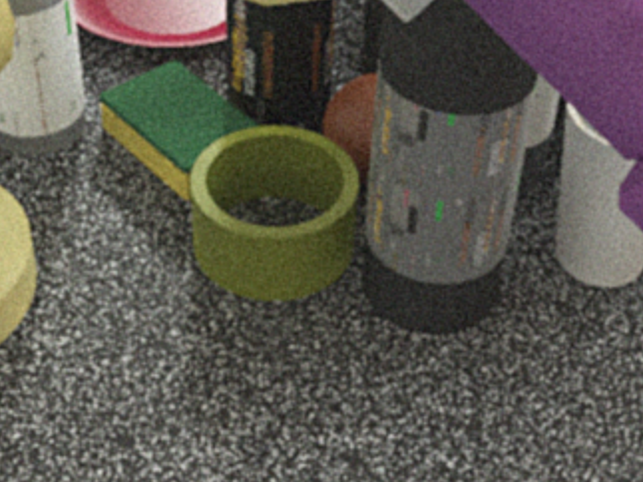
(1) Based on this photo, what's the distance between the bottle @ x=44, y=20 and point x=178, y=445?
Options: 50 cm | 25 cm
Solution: 25 cm
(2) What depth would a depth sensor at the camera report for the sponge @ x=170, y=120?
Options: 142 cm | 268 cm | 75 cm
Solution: 75 cm
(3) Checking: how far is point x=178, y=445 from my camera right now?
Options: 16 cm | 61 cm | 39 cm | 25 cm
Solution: 61 cm
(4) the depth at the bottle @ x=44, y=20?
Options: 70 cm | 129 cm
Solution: 70 cm
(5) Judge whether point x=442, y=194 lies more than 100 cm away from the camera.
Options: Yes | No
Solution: No
